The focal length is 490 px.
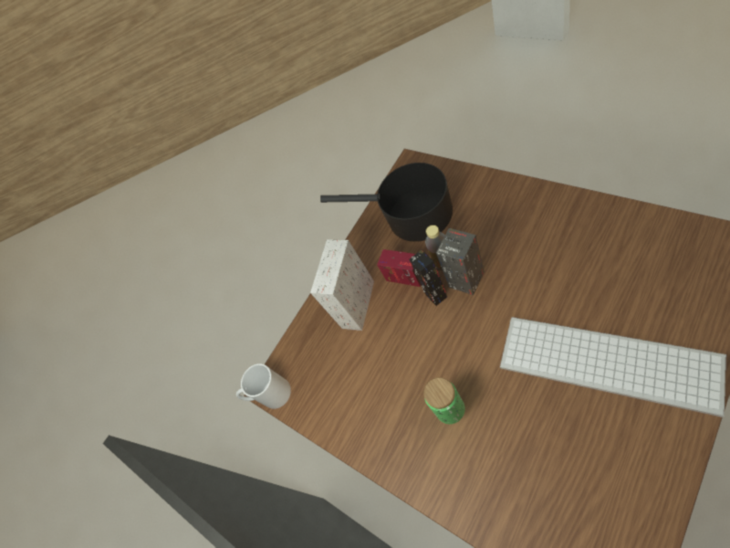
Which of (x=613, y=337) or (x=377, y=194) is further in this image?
(x=377, y=194)

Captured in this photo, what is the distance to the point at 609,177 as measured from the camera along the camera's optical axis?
7.565 ft

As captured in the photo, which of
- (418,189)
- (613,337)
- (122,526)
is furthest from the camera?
(122,526)

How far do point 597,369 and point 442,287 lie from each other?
0.396 m

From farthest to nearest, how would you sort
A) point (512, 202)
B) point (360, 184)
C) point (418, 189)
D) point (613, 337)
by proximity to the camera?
point (360, 184) > point (418, 189) > point (512, 202) > point (613, 337)

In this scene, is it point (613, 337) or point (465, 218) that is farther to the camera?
point (465, 218)

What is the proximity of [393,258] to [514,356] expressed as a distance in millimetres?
391

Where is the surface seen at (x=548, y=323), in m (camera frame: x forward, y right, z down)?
(1.153, 0.436, 0.118)

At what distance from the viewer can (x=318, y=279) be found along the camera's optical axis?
46.34 inches

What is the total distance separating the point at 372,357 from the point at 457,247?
36.4 cm

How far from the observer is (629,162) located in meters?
2.313

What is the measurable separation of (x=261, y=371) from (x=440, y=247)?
22.07 inches

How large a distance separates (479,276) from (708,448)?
590mm

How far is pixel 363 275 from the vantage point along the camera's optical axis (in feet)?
4.297

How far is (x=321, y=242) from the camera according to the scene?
2674 mm

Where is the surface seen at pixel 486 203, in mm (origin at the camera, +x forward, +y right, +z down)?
(1394, 349, -202)

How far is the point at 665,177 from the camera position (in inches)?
87.14

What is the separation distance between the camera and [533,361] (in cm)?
111.8

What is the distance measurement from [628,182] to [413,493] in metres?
1.866

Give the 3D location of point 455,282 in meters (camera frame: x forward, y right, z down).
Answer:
(1.249, 0.233, 0.022)

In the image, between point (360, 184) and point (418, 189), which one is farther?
point (360, 184)

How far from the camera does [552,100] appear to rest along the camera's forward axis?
8.690 feet

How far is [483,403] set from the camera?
1124 mm
